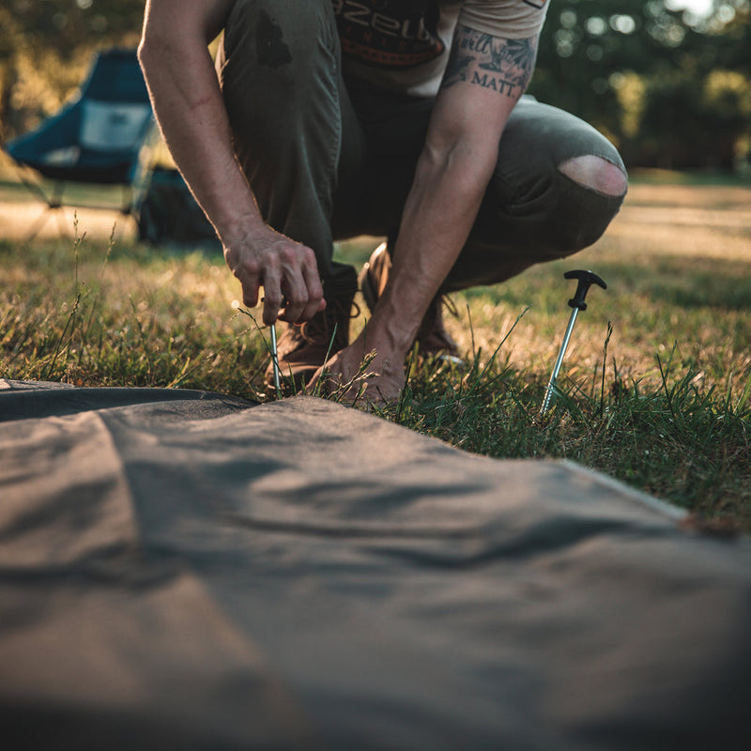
Seen from the camera, the tent stake with t handle near 575,310 lies at a depth of 4.6 feet.
The distance between the lens and the surface at 12,601 is 2.8 feet.
Relative to the camera, the brown leather shoe near 431,318 sits at a depth of 5.4 feet.
The camera sees the surface at 512,153 at a depth of 4.9 feet.
The z-distance from the camera to the surface at 319,69 is 4.6 feet.
Measured in 3D, the distance from the tent stake with t handle near 575,310 to the brown leather shoe near 431,318 is 1.0 feet.
